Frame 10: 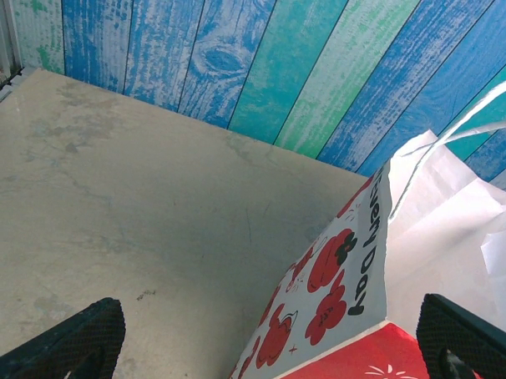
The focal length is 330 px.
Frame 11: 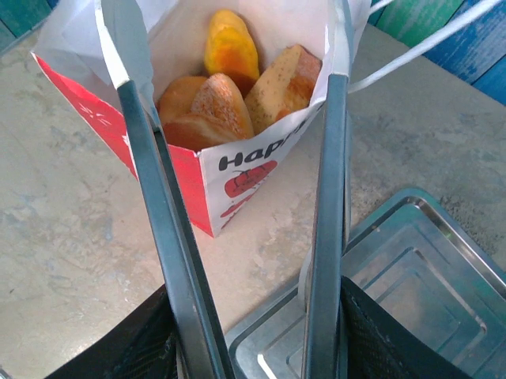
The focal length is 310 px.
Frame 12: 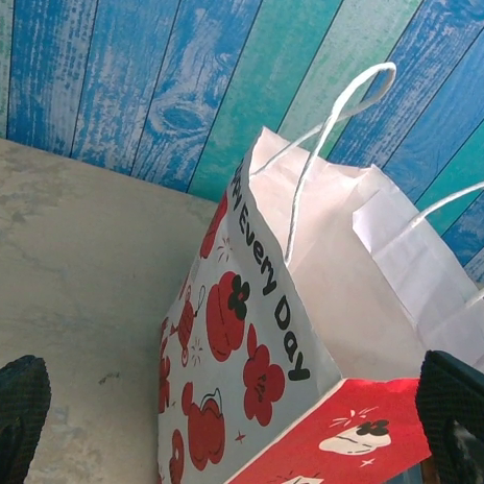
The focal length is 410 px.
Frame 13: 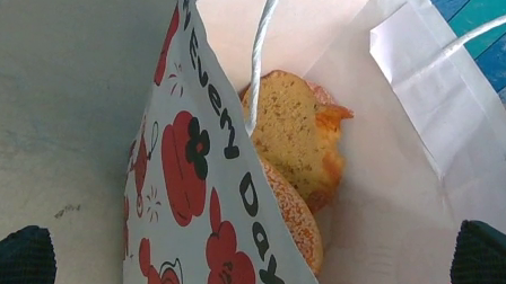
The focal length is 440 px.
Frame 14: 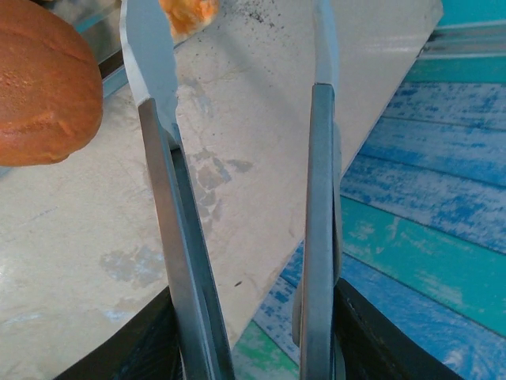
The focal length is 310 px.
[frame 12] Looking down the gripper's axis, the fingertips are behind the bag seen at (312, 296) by 0.251 m.
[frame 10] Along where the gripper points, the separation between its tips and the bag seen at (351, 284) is 0.072 m.
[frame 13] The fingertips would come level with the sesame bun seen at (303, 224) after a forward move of 0.137 m.
